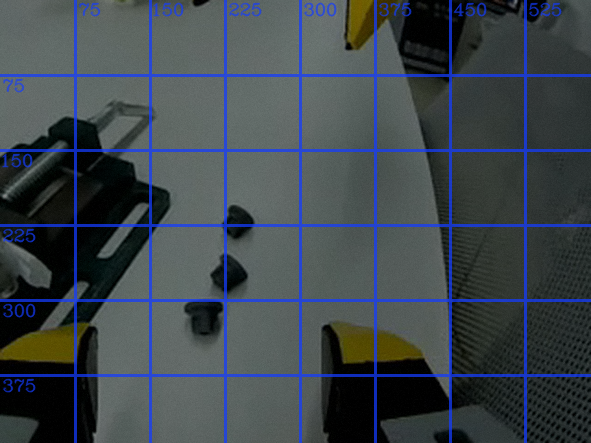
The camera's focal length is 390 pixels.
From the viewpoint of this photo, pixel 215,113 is 342 mm away.
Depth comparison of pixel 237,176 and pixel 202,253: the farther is pixel 237,176.
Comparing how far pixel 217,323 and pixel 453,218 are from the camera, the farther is pixel 453,218.
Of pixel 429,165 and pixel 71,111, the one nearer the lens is pixel 71,111.
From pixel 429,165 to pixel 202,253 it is 247 mm.
